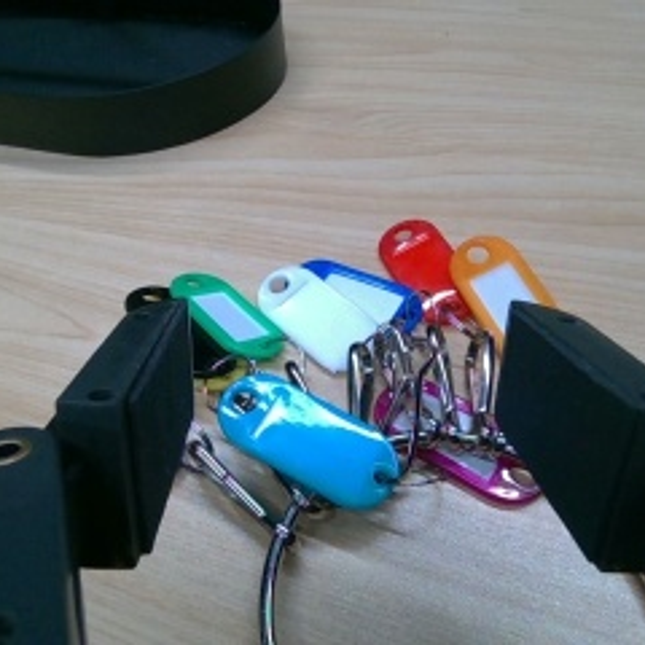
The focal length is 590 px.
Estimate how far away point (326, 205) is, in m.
0.231
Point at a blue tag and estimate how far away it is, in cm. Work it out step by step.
Location: (329, 450)
Edges: (224, 398), (391, 485)
Size in pixels = sqrt((391 - 224)^2 + (485 - 398)^2) = 188 px
True size: about 4.7 cm
Distance from the camera = focal length * true size / size in pixels = 590 * 4.7 / 188 = 14.8 cm
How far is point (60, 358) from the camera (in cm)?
19.0
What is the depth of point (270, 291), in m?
0.195
